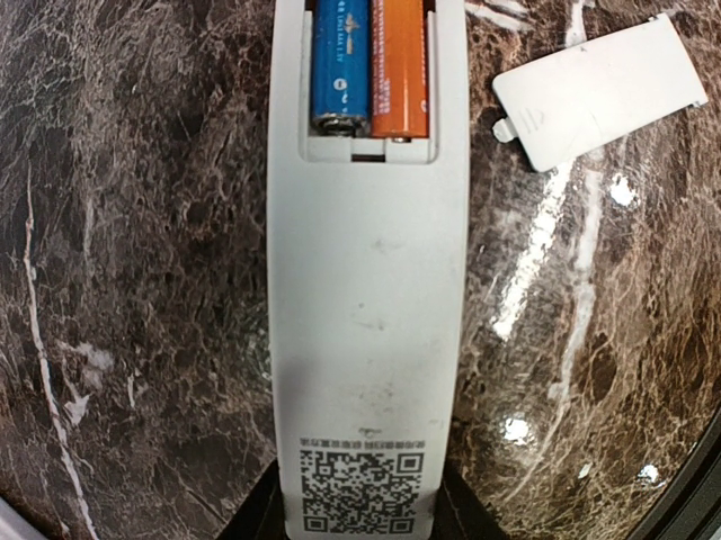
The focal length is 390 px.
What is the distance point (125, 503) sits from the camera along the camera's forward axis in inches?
4.53

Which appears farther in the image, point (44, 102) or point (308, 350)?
point (44, 102)

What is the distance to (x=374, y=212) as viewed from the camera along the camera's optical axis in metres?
0.065

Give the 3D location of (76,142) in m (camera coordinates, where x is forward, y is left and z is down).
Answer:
(0.093, 0.084, -0.039)

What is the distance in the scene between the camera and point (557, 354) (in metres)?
0.085

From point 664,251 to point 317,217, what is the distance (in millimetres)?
87

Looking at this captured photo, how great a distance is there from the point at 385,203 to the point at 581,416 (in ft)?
0.260

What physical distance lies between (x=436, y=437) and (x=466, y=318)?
0.029 metres

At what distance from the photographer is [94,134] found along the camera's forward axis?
0.092 meters

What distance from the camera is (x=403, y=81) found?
0.204 ft

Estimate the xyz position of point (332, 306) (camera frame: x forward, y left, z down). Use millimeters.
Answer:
(67, 3, 6)

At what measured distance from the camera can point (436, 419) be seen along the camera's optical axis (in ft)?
0.231

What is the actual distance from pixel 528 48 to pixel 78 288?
14.2 centimetres

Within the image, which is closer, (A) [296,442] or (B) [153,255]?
(A) [296,442]

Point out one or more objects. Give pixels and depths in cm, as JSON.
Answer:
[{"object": "marble worktop", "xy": [135, 281], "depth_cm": 9.7}, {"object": "remote control", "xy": [366, 304], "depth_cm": 6.7}, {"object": "blue battery", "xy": [341, 62], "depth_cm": 6.1}]

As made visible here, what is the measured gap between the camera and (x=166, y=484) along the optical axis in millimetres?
109

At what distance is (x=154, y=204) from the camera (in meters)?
0.092
